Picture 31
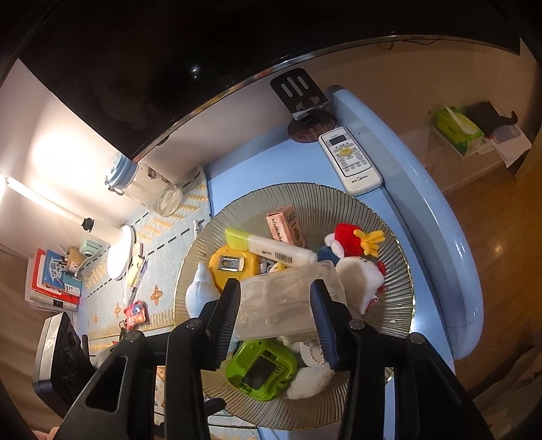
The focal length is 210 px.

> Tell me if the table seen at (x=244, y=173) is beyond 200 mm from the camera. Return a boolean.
true
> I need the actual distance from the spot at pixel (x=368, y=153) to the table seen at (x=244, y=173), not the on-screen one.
218 mm
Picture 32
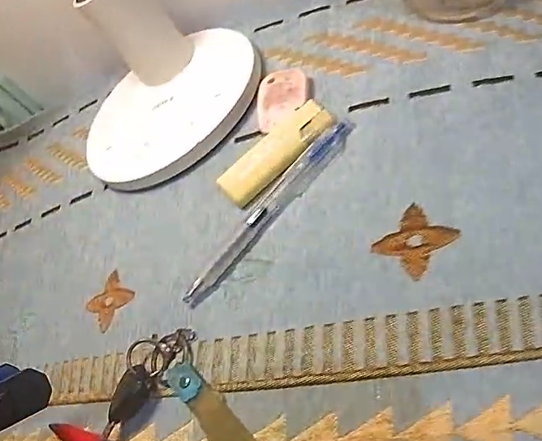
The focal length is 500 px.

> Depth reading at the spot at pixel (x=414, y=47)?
314 mm
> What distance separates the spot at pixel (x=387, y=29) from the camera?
334 mm
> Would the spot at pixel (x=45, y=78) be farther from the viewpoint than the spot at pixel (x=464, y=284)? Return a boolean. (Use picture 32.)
true
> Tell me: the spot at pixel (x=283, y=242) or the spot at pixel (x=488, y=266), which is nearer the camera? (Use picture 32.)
the spot at pixel (x=488, y=266)
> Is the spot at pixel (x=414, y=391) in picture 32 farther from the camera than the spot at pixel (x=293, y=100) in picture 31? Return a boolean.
false
